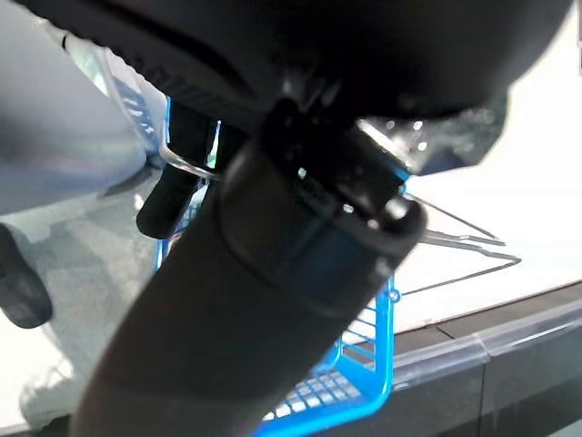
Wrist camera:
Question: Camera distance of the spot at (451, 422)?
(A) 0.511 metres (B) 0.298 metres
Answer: A

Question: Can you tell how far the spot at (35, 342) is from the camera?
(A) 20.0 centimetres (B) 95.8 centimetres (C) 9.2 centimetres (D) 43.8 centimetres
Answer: D

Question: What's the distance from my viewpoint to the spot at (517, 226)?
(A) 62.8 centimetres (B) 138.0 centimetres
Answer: A

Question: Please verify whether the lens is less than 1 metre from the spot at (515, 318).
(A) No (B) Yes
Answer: B

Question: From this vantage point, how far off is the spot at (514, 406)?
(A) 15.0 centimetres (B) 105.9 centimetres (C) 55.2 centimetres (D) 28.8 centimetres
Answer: C

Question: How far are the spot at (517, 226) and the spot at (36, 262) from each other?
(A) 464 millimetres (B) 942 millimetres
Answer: B

